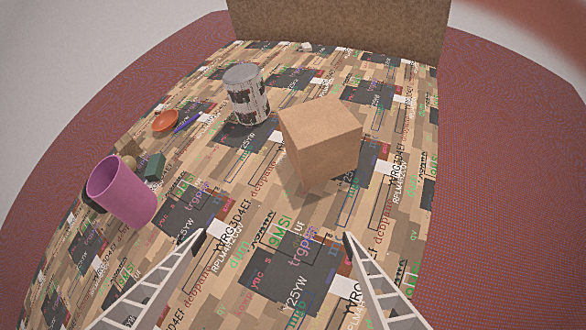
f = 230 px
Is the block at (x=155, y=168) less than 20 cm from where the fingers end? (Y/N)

N.

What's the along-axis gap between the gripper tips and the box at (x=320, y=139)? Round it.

18 cm.

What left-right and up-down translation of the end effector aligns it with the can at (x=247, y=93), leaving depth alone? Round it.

Left by 7 cm, up by 9 cm.

